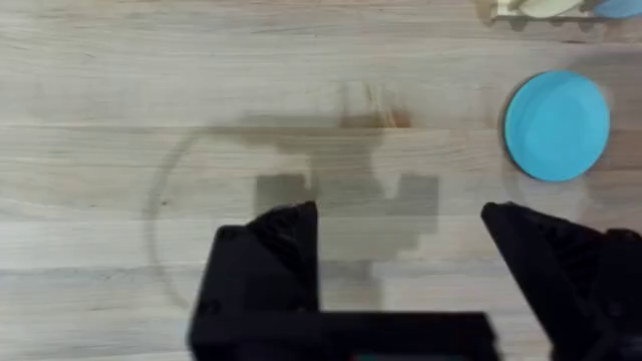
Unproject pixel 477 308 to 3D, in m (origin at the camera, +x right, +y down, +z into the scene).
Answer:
(0.175, 0.136, 0.401)

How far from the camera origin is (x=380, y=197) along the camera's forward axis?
0.382 metres

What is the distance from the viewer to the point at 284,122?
0.368 m

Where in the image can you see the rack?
(575,13)

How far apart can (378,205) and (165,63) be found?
25.5 centimetres

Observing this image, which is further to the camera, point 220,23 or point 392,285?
point 392,285

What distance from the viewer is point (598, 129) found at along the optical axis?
0.387m

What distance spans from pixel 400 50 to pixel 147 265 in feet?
1.098

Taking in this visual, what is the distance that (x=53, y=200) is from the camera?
0.354 metres

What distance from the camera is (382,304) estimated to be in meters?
0.391

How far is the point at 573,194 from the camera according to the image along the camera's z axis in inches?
15.70

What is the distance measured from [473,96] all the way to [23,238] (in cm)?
47.2

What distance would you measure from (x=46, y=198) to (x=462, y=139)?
42.1 centimetres

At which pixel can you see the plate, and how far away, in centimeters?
[557, 126], 38.6 centimeters

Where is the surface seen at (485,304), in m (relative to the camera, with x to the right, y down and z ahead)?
(0.183, 0.132, 0.401)

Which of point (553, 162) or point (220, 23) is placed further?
point (553, 162)

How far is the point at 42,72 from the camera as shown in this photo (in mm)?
346

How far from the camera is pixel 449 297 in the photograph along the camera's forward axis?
1.302 feet
